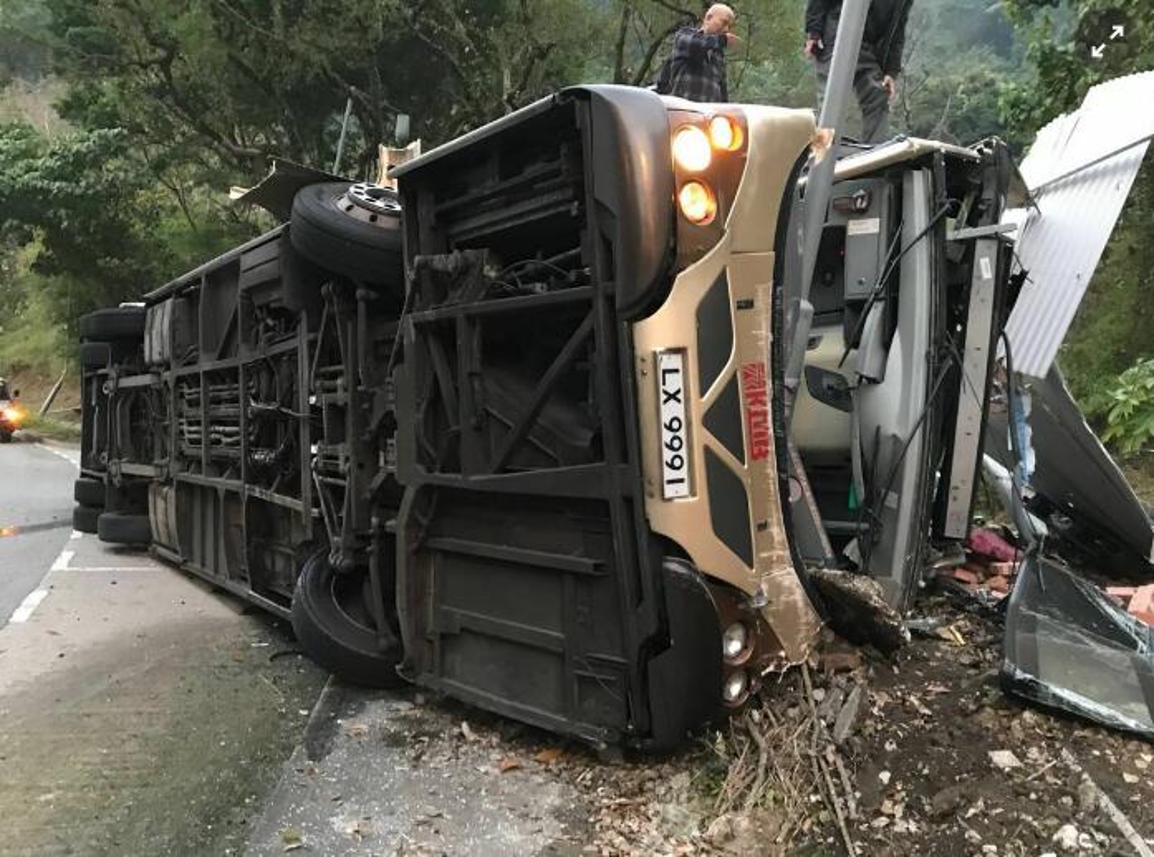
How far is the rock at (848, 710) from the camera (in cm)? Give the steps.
Edge pixels: (861, 684), (836, 744)
Actual span ≈ 20.8 cm
Span in the image = sqrt((861 - 836)^2 + (744 - 684)^2) = 65 px
Focal length ≈ 930 px
Distance from the camera = focal length * actual span / span in the image = 930 * 20.8 / 65 = 297.6 cm
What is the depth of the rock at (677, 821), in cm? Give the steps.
Edge pixels: (661, 820), (698, 820)
Actual span ≈ 10.8 cm
Span in the image = 698 - 661 = 37 px
Distance from the camera = focal length * actual span / span in the image = 930 * 10.8 / 37 = 271.5 cm
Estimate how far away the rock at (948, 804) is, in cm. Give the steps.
Edge pixels: (930, 803), (961, 803)
Actual span ≈ 8.9 cm
Span in the image = 961 - 930 = 31 px
Distance from the camera = focal length * actual span / span in the image = 930 * 8.9 / 31 = 267.0 cm
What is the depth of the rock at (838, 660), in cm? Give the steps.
Edge pixels: (819, 661), (861, 659)
Actual span ≈ 14.6 cm
Span in the image = sqrt((861 - 819)^2 + (661 - 659)^2) = 42 px
Distance from the camera = focal length * actual span / span in the image = 930 * 14.6 / 42 = 323.3 cm
